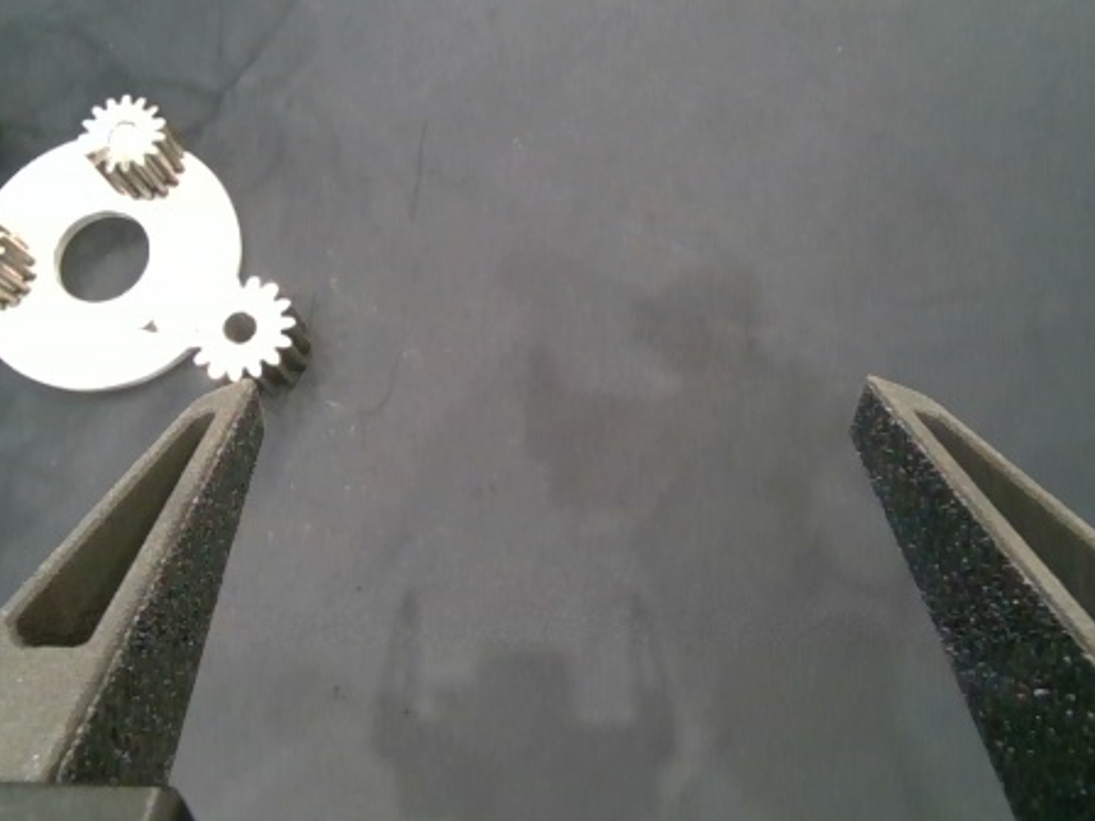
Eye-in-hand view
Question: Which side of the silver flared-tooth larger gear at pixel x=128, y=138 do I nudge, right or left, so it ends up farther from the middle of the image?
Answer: right

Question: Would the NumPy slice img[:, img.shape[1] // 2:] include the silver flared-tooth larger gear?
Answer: no

